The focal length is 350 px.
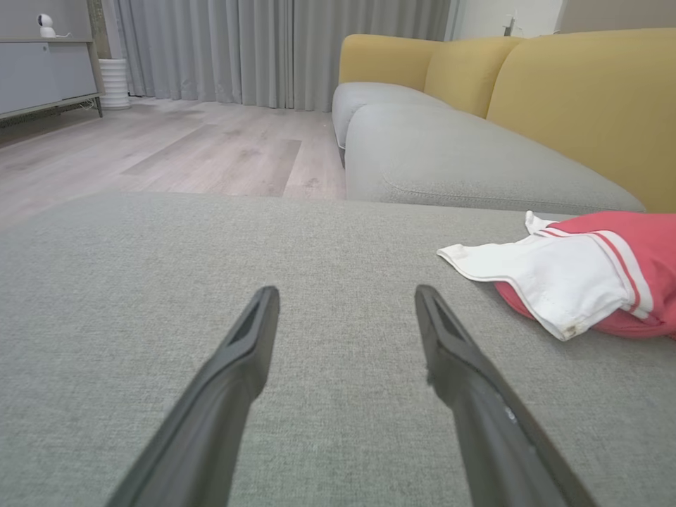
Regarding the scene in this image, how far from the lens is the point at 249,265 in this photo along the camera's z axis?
10.62 inches

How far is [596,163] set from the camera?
0.86 meters

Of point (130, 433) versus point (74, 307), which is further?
point (74, 307)

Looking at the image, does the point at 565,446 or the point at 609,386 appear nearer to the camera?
the point at 565,446

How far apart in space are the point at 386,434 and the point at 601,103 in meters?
1.07

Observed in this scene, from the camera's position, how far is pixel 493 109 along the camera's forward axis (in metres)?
1.50

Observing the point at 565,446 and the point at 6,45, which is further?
the point at 6,45

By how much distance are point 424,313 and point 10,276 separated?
311mm

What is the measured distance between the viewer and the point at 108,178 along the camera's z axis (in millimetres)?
1456

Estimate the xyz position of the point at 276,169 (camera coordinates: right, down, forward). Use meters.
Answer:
(-0.301, -0.414, 1.729)

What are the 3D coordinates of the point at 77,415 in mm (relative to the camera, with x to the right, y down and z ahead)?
(-124, 77, 159)

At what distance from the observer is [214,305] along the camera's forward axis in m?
0.23

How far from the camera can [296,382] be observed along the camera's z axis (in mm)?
180

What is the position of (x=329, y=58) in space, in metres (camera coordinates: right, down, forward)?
(-0.079, -1.836, 3.298)

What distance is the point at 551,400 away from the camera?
0.18 m

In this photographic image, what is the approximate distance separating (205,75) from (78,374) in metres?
3.80

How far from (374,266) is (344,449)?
151 mm

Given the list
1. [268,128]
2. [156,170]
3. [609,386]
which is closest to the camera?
[609,386]

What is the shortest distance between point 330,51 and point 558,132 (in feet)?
9.22

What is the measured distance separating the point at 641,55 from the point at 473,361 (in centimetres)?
108.2

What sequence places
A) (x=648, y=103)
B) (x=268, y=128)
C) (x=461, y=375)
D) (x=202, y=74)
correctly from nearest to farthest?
(x=461, y=375)
(x=648, y=103)
(x=268, y=128)
(x=202, y=74)

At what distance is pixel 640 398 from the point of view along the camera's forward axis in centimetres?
18.1

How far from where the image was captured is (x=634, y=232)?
24.5cm
